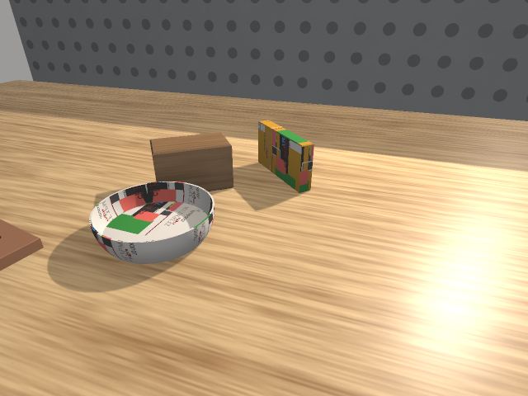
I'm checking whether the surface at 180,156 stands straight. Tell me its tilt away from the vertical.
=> ~1 degree
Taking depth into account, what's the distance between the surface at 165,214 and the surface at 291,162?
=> ~12.7cm
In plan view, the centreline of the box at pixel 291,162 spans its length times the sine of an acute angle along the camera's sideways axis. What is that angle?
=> ~28 degrees
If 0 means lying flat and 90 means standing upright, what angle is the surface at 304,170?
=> ~90 degrees
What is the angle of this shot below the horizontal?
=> ~29 degrees
